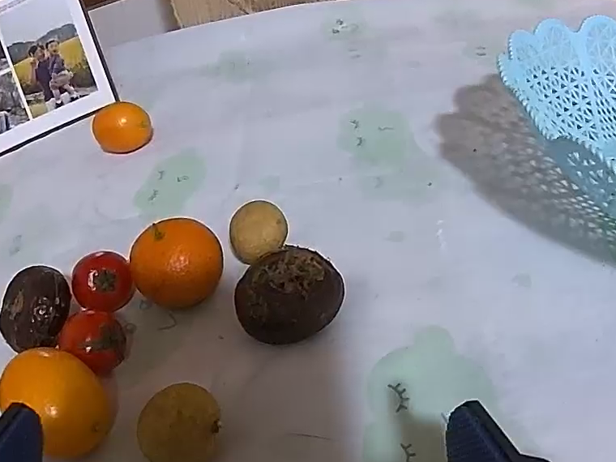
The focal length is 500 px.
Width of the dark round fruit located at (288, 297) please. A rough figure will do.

4 centimetres, roughly.

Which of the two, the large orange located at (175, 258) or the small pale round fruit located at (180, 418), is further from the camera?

The large orange is deeper.

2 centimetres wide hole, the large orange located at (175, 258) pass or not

No.

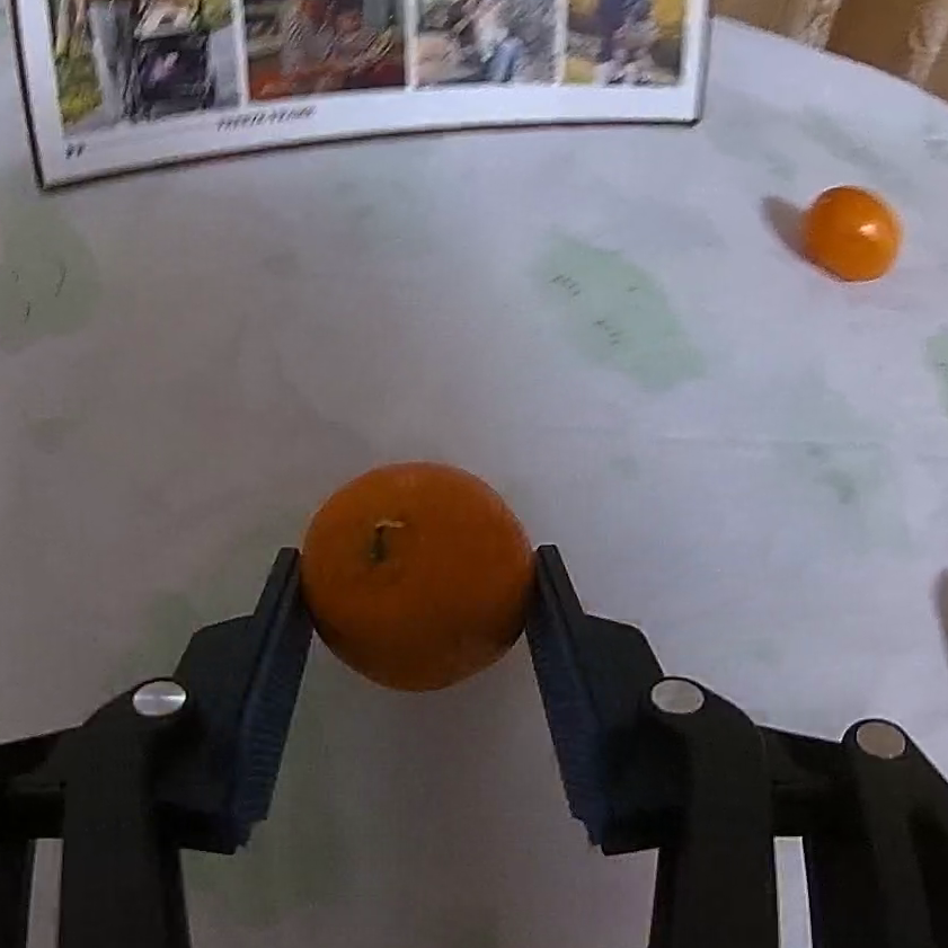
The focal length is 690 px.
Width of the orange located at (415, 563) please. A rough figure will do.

4 centimetres, roughly.

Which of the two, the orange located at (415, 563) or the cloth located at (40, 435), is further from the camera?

The cloth is deeper.

